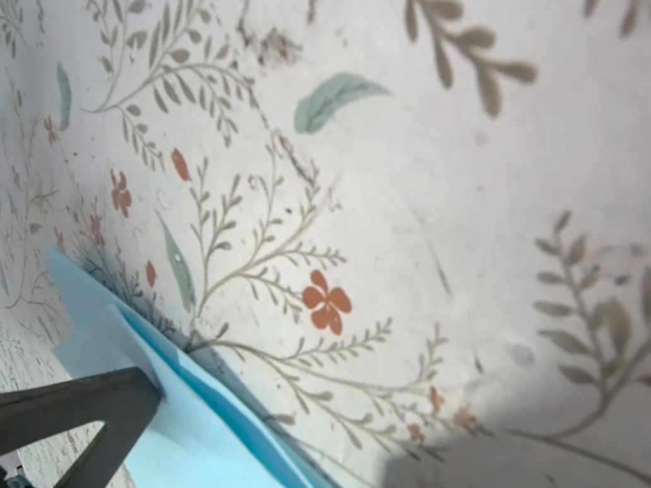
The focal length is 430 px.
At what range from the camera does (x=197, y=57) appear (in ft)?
0.370

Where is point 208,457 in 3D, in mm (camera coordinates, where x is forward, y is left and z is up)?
(148, 39, -70)

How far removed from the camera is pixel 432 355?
2.97 inches

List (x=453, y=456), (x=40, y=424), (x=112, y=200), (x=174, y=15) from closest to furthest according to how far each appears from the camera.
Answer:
(x=453, y=456)
(x=174, y=15)
(x=40, y=424)
(x=112, y=200)

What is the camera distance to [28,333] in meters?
0.356

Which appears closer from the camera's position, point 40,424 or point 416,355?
point 416,355

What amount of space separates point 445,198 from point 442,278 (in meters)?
0.013

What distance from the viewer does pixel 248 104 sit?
0.101 meters

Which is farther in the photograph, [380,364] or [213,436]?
[213,436]

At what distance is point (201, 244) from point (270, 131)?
4.6 centimetres

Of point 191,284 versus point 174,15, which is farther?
point 191,284

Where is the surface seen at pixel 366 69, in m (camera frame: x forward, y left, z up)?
(0.076, -0.008, 0.028)

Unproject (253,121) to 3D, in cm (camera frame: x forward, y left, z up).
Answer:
(10.1, 1.5, 2.6)

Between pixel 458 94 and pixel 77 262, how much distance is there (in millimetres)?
210

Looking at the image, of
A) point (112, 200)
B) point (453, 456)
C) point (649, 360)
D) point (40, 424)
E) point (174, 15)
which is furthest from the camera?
point (112, 200)

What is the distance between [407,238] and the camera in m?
0.075

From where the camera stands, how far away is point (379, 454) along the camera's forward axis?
91mm

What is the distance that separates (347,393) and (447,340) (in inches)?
1.28

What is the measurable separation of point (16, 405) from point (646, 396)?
6.57 inches

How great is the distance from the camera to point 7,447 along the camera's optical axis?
13.5 centimetres

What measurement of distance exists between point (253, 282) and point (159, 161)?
0.051 m

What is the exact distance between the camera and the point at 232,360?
132mm

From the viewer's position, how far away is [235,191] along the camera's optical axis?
4.41 inches
